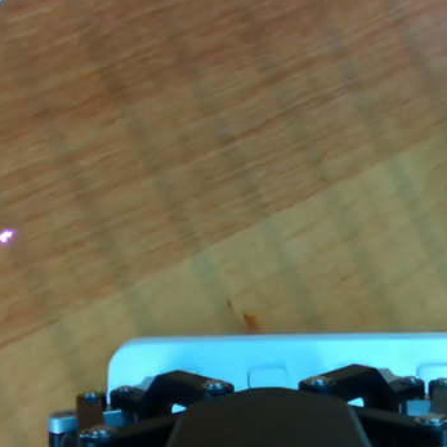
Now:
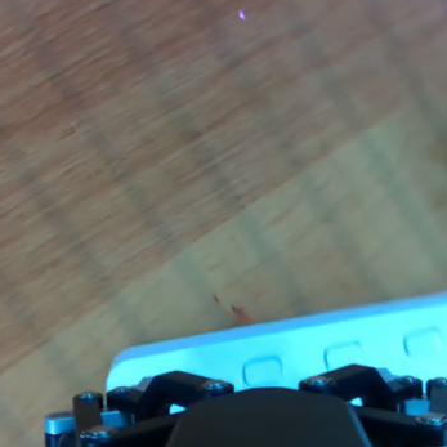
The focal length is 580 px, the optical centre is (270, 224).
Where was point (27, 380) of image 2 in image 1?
[29, 359]
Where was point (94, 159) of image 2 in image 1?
[130, 149]
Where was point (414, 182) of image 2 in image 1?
[438, 213]
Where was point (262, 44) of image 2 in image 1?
[304, 64]
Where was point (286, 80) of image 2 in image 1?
[323, 100]
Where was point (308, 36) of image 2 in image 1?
[349, 62]
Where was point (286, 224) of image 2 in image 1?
[307, 238]
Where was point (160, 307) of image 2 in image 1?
[171, 303]
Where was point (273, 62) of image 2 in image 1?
[313, 81]
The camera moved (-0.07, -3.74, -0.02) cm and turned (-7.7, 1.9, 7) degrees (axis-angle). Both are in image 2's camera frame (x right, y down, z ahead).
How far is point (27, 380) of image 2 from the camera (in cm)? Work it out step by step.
In image 1: (29, 359)
Lens distortion: small
Corrected for the turn = (29, 359) rotated by (7.7, -1.9, -7) degrees = (26, 309)
Shift in y = 309 − 380 = -71 px
Pixels from centre = 309 − 224 = 85 px
Depth = (focal length × move down − pixels from centre × move ahead) ÷ shift = (580 × (-3.74) − 85 × (-0.02)) ÷ (-71) = (-2169.2 − (-1.7)) ÷ (-71) = -2167.5 ÷ (-71) = 30.5 cm
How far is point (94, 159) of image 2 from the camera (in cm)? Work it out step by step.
In image 1: (130, 149)
Lens distortion: small
Corrected for the turn = (130, 149) rotated by (7.7, -1.9, -7) degrees = (92, 87)
Shift in y = 87 − 159 = -72 px
Pixels from centre = 87 − 224 = -137 px
Depth = (focal length × move down − pixels from centre × move ahead) ÷ shift = (580 × (-3.74) − (-137) × (-0.02)) ÷ (-72) = (-2169.2 − 2.74) ÷ (-72) = -2171.94 ÷ (-72) = 30.2 cm
